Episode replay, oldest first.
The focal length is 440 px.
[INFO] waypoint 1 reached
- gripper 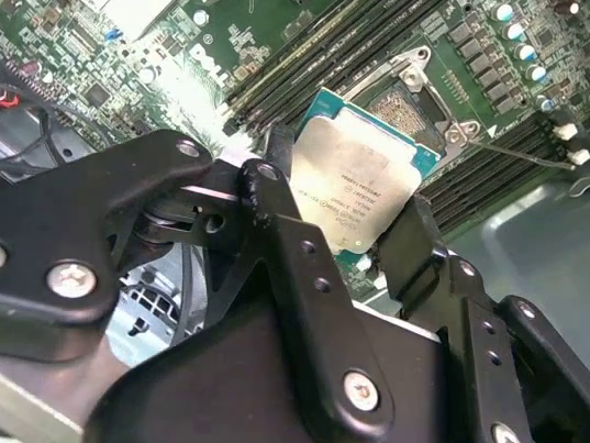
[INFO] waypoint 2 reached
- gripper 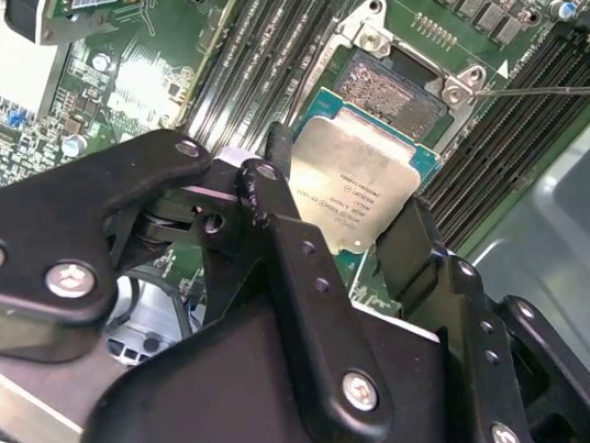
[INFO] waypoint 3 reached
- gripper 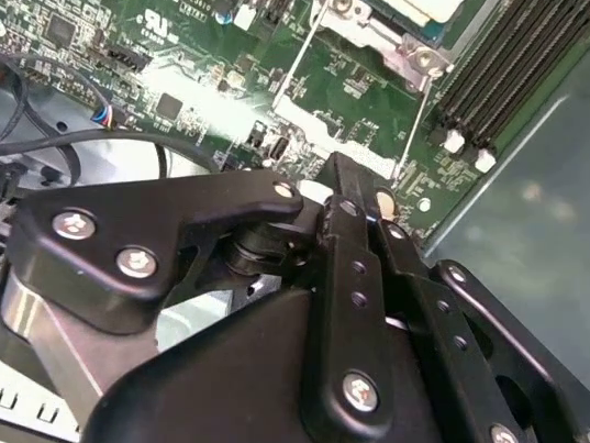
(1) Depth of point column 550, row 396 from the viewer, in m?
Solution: 0.090 metres
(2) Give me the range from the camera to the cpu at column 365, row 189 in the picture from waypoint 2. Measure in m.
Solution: 0.142 metres
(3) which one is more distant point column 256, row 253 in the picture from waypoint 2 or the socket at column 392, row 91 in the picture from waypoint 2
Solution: the socket at column 392, row 91 in the picture from waypoint 2
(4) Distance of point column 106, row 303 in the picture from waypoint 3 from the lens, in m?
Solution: 0.066 metres
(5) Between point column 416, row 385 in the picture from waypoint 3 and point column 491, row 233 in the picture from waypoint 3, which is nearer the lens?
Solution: point column 416, row 385 in the picture from waypoint 3
